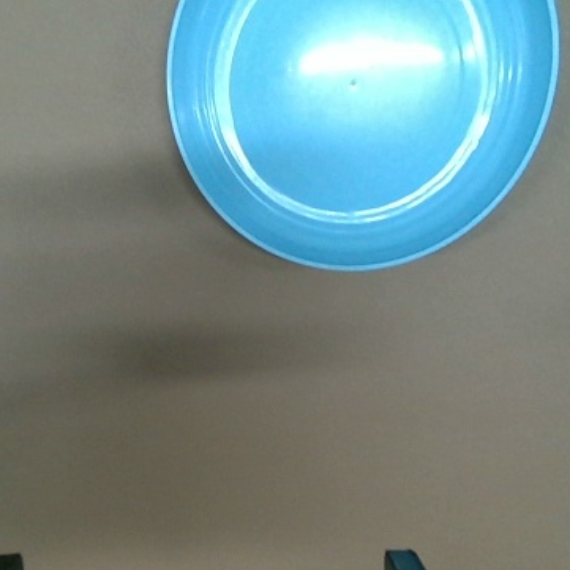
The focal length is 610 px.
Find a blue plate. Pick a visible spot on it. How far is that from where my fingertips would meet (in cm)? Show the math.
Where the fingertips would meet: at (206, 559), depth ≈ 16.4 cm
Blue plate: at (363, 98), depth ≈ 32.9 cm
Ahead = object depth − fingertip depth = 32.9 − 16.4 = 16.5 cm
Right of the fingertips ≈ 7.4 cm
Down from the fingertips ≈ -18.9 cm
Distance = √(ahead² + right² + down²) = √(16.5² + 7.4² + (-18.9)²) = 26.2 cm
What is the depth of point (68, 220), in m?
0.37
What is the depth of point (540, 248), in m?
0.35
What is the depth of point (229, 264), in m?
0.37
